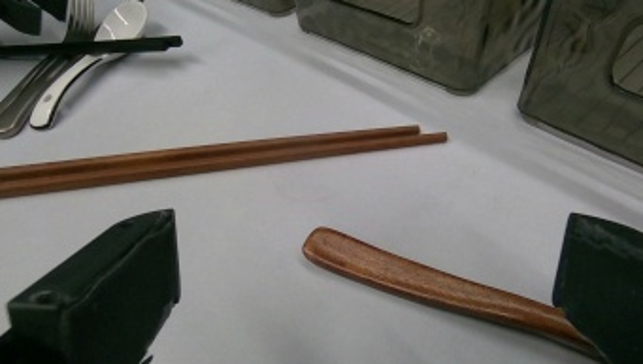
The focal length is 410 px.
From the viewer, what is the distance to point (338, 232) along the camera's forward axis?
0.551ft

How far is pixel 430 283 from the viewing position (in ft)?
0.48

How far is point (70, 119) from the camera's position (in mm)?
268

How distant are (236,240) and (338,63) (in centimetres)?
14.4

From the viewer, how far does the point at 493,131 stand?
0.675ft

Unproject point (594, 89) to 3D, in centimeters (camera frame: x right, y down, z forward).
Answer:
(11.6, -3.9, 17.3)

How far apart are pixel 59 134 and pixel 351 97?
18.4cm

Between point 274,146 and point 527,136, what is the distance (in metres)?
0.13

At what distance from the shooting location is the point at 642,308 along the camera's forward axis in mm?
67

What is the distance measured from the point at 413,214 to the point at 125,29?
0.28 meters

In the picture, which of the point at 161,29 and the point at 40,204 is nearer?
the point at 40,204

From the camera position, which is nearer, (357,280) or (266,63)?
(357,280)

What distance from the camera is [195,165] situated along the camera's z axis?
21.1cm

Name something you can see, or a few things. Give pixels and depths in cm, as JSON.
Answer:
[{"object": "wooden spoon", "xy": [432, 283], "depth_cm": 14.7}]

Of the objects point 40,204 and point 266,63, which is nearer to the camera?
point 40,204

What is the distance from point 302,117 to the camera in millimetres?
235

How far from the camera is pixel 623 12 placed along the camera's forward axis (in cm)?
15.1

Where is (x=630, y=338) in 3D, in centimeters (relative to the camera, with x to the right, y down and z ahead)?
(5.3, 2.7, 6.9)
